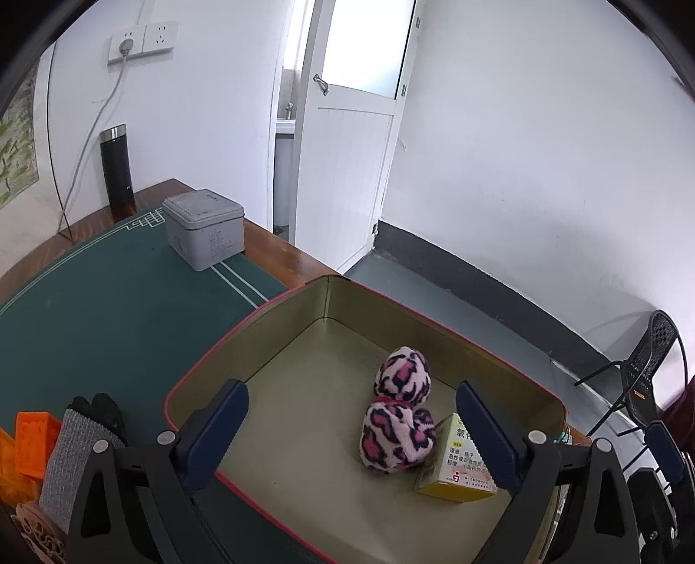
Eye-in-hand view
Between the red tin at <260, 310> and the yellow medicine box at <455, 468>, which is at greater depth?
the red tin

At what distance from the camera does the grey lidded tin at <203, 227> appear? A rough figure will do.
259 mm

How far do you reckon the red tin at <260, 310> is from the pink leopard-print plush toy at <402, 416>? A rough figure will do.
122 mm

